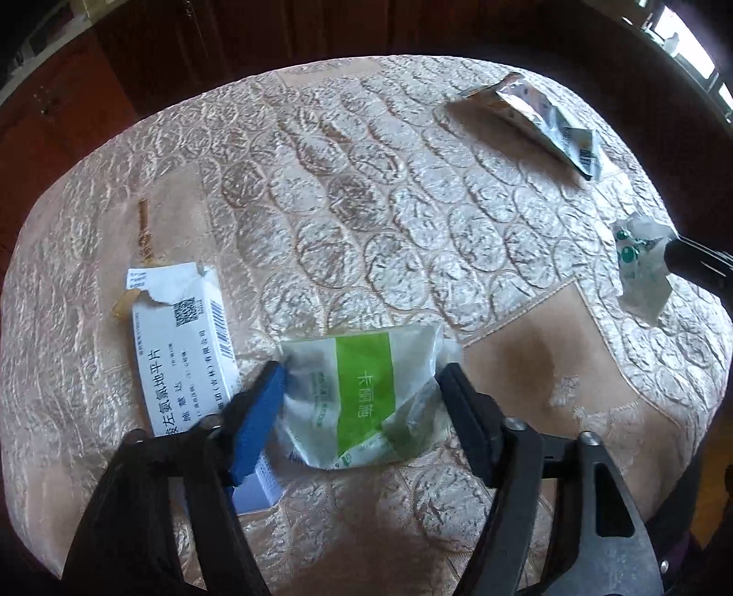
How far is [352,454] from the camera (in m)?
0.097

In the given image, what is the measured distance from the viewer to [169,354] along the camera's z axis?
0.343ft

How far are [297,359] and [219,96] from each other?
261 mm

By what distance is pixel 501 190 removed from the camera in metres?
0.160

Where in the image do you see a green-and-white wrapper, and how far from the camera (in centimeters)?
[362,404], 10.0 centimeters

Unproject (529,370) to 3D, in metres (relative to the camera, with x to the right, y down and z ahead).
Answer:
(0.085, 0.036, 0.124)

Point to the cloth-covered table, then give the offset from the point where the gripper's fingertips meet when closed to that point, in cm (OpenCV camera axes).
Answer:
[412,206], offset (2.9, -8.8, 2.3)

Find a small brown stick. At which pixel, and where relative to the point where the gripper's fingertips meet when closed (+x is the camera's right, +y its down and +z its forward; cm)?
[144,229], offset (-15.1, -8.4, 1.8)

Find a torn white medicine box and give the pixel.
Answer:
[183, 339]

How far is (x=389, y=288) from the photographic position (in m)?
0.138

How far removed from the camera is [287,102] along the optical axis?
0.187 meters

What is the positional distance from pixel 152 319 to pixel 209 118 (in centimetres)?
18.5

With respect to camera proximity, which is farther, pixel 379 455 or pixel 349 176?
pixel 349 176

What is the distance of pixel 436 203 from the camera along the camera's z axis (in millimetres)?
155

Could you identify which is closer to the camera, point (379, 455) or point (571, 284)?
point (379, 455)

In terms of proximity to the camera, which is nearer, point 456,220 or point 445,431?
point 445,431

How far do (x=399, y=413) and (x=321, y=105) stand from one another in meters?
0.220

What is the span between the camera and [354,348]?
0.106m

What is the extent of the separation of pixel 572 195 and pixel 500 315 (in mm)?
130

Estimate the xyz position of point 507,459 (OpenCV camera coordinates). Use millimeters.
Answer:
(39, 43, 60)

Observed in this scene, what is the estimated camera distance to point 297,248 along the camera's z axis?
0.475 ft
